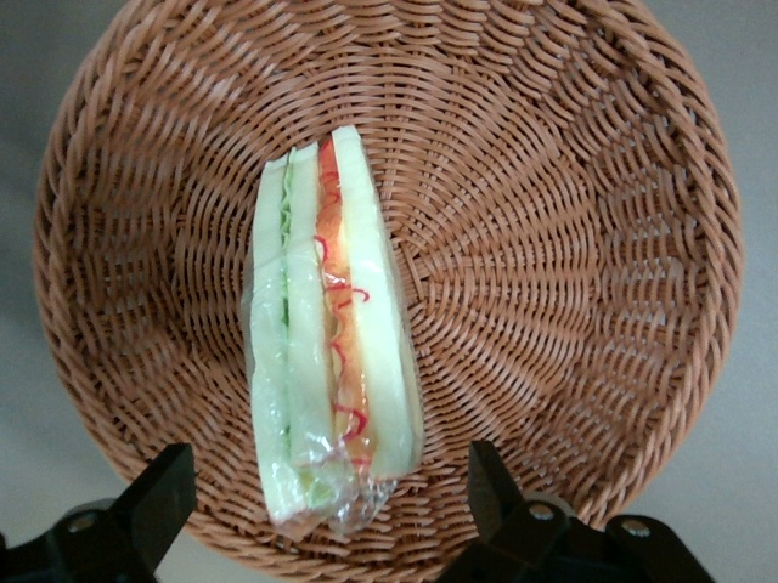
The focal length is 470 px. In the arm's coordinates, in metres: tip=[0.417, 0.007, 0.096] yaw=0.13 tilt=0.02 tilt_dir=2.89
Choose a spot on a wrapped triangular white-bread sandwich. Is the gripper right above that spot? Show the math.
Wrapped triangular white-bread sandwich: at (326, 366)
Going straight down, the gripper lands at: (357, 448)
Offset right in the picture ≈ -0.008 m
Offset up in the picture ≈ 0.033 m
Picture right, in the arm's axes = (cos(yaw), sin(yaw)) = (cos(0.13), sin(0.13)) = (0.992, 0.130)
Picture up, in the arm's axes = (-sin(yaw), cos(yaw)) = (-0.130, 0.992)
Move = offset right × picture right + offset up × picture up = -0.008 × (0.992, 0.130) + 0.033 × (-0.130, 0.992) = (-0.012, 0.032) m
Goal = tip + move = (0.417, 0.007) + (-0.012, 0.032) = (0.405, 0.039) m
Length of the move = √((-0.012)² + 0.032²) = 0.034 m
Lined up (within 0.02 m)? 0.034 ≥ 0.02, so no
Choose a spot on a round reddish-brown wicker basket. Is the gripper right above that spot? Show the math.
Round reddish-brown wicker basket: at (584, 243)
Going straight down, the gripper lands at: (357, 448)
Offset right in the picture ≈ 0.106 m
Offset up in the picture ≈ 0.067 m
Picture right, in the arm's axes = (cos(yaw), sin(yaw)) = (cos(0.13), sin(0.13)) = (0.992, 0.130)
Picture up, in the arm's axes = (-sin(yaw), cos(yaw)) = (-0.130, 0.992)
Move = offset right × picture right + offset up × picture up = 0.106 × (0.992, 0.130) + 0.067 × (-0.130, 0.992) = (0.096, 0.080) m
Goal = tip + move = (0.417, 0.007) + (0.096, 0.080) = (0.513, 0.087) m
Length of the move = √(0.096² + 0.080²) = 0.125 m
Lined up (within 0.02 m)? 0.125 ≥ 0.02, so no
